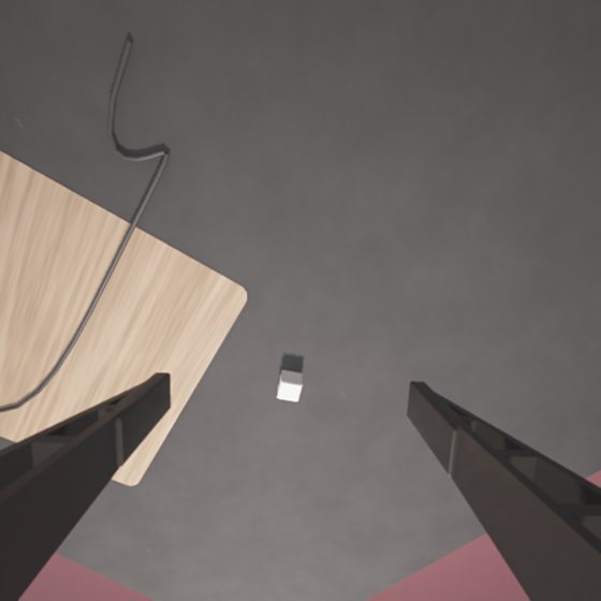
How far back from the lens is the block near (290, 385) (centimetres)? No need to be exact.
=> 27 centimetres
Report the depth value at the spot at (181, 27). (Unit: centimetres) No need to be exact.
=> 20 centimetres
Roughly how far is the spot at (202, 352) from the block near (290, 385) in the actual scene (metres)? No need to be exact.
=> 0.09 metres
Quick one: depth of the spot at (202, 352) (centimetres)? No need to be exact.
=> 28 centimetres
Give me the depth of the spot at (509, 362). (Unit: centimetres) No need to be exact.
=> 29 centimetres
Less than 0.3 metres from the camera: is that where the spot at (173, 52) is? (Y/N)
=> Y
